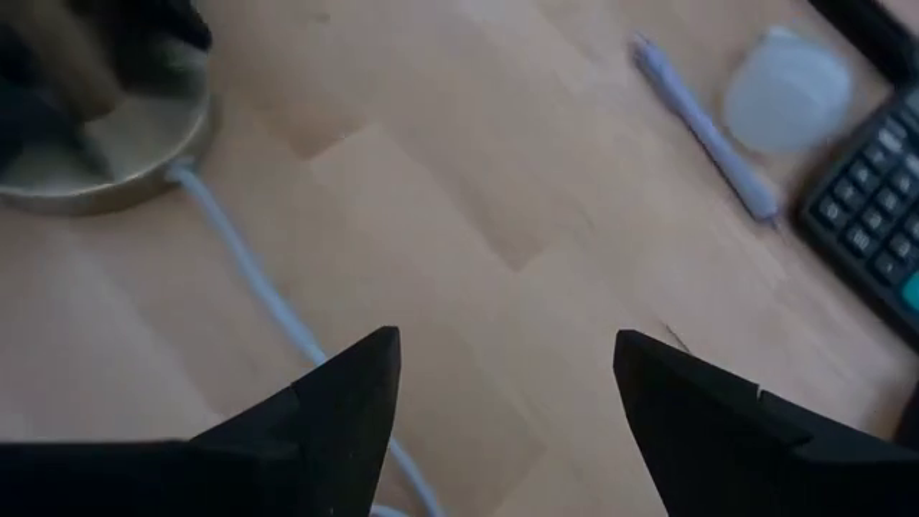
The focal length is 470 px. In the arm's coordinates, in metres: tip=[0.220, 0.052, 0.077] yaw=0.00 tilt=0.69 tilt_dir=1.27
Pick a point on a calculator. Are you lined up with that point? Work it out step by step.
Calculator: pixel (856, 220)
Going straight down, the gripper lands at: (431, 369)
Offset right in the image ~ 0.256 m
Offset up in the image ~ 0.093 m
Image right, in the arm's axes = (cos(yaw), sin(yaw)) = (cos(0.00), sin(0.00)) = (1.000, 0.000)
Image up, in the arm's axes = (-sin(yaw), cos(yaw)) = (0.000, 1.000)
Move = offset right * image right + offset up * image up = 0.256 * (1.000, 0.000) + 0.093 * (0.000, 1.000) = (0.256, 0.093) m
New position = tip + move = (0.220, 0.052) + (0.256, 0.093) = (0.476, 0.145) m
Length of the move = sqrt(0.256**2 + 0.093**2) = 0.272 m
Lined up (within 0.02 m)? 0.272 >= 0.02, so no
